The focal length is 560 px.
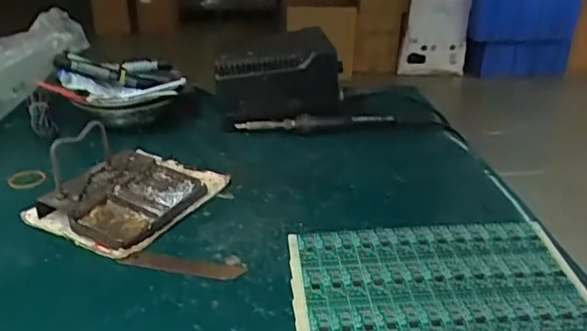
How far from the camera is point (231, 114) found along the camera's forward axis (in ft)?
2.138

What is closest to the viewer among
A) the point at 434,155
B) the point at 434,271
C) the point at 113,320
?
the point at 434,271

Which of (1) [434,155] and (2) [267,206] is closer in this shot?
(2) [267,206]

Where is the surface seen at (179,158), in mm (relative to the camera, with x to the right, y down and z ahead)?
(-120, -8, 582)

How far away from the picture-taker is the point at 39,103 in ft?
2.222

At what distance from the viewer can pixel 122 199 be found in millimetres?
489

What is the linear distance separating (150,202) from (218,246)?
0.080 meters

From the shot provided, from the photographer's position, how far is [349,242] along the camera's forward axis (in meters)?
0.356

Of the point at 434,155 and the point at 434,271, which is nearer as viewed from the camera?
the point at 434,271

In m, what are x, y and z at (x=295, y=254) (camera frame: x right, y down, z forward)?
(0.001, 0.056, 0.349)

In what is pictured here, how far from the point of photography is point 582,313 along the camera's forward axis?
0.306m

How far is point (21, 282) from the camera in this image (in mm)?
419

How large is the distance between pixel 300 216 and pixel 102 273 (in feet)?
0.568

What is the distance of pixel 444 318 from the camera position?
0.303 m

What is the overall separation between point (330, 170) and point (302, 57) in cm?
15.1

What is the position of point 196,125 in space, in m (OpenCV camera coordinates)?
(-0.115, -0.047, 0.656)

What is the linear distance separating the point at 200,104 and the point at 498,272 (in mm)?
449

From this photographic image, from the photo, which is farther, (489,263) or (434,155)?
(434,155)

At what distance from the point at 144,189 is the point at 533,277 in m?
0.341

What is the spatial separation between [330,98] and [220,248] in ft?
0.916

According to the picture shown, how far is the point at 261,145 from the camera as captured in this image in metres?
0.624

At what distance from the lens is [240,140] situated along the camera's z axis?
64.2 centimetres

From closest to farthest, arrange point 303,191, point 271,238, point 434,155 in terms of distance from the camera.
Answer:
1. point 271,238
2. point 303,191
3. point 434,155
